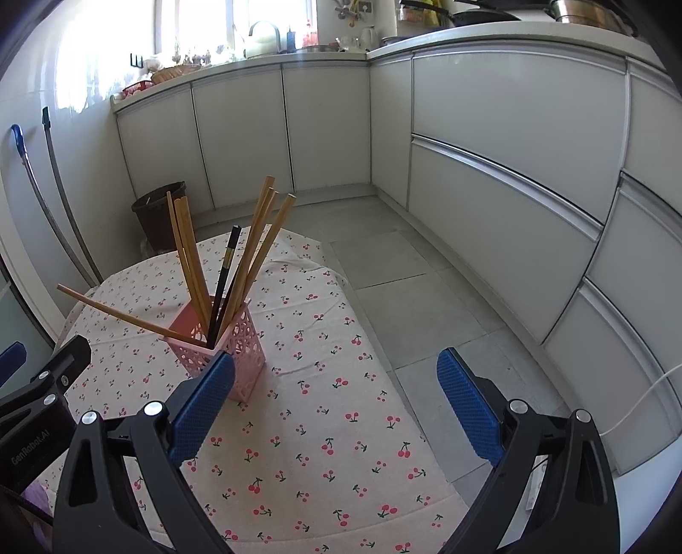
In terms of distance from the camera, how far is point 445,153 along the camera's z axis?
67.9 cm

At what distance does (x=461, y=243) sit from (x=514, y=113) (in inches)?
16.99

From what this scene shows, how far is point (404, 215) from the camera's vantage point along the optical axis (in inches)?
43.27

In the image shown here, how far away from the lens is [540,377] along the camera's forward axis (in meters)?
0.49

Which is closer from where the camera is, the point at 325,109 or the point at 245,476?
the point at 245,476

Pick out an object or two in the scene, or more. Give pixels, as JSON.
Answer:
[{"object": "low chopstick", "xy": [124, 315]}, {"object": "utensil holder", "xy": [222, 345]}]

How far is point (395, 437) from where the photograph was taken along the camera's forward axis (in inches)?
8.98

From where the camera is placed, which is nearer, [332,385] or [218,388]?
[218,388]

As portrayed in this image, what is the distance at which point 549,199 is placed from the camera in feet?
1.26

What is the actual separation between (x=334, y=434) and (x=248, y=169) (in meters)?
1.17

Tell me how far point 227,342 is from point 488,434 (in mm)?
219

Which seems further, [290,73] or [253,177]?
[253,177]

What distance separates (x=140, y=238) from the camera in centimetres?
98.5

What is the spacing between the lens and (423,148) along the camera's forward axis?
783 mm

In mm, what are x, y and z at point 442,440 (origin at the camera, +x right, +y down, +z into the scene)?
(216, 323, 435)

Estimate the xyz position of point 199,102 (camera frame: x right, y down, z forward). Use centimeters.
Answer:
(-58.8, -77.0, 82.1)

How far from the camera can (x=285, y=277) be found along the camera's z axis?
1.451ft

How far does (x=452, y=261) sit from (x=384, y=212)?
484 millimetres
